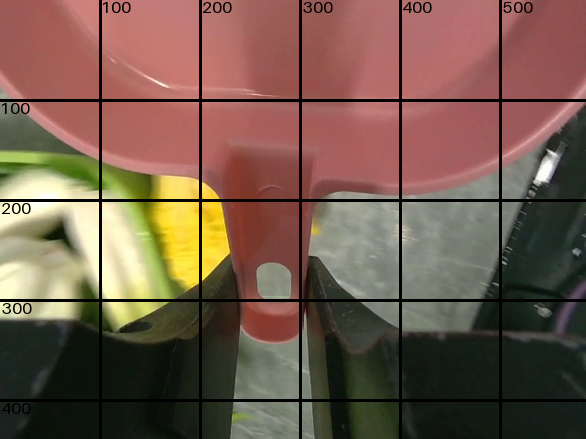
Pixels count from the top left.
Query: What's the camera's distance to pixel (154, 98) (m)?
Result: It's roughly 0.108 m from the lens.
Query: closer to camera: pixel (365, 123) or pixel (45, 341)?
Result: The closer one is pixel (45, 341).
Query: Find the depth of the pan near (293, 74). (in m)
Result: Estimated at 0.103 m.
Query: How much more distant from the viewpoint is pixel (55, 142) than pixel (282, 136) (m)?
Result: Roughly 0.253 m farther from the camera.
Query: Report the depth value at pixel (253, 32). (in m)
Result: Its depth is about 0.098 m.
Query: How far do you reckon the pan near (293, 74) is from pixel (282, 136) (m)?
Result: It's about 0.019 m.
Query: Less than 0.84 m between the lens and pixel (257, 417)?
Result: yes
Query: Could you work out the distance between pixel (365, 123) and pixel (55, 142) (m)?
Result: 0.364 m
